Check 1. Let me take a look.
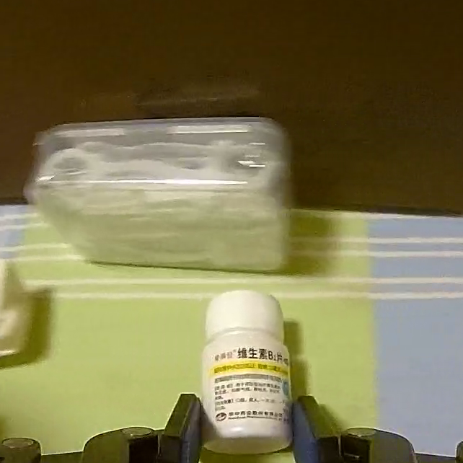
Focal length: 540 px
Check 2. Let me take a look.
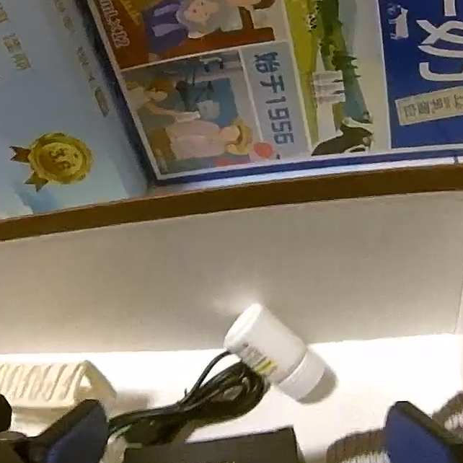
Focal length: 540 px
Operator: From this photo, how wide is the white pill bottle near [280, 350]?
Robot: The white pill bottle near [280, 350] is roughly 0.027 meters across.
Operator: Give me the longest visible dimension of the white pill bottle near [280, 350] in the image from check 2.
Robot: From one end to the other, the white pill bottle near [280, 350] in the image from check 2 is roughly 0.053 meters.
